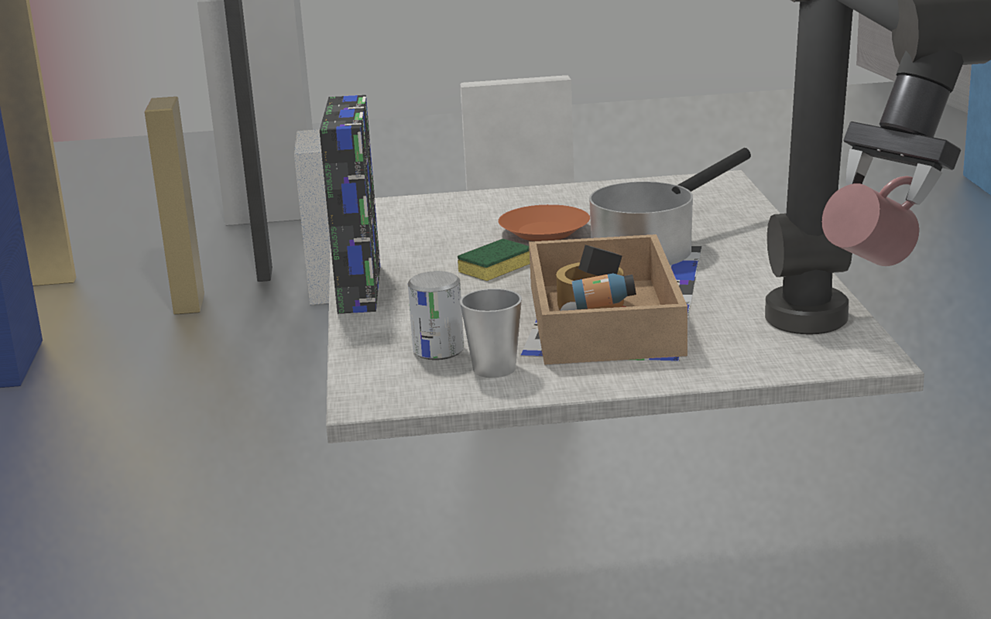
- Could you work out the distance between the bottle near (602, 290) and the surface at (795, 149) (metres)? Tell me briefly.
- Straight line: 0.33 meters.
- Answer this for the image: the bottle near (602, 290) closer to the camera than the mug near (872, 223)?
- No
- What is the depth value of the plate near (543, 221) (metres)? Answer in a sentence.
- I'd say 2.57 meters.
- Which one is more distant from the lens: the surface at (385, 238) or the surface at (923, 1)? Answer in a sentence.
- The surface at (385, 238), it's more distant.
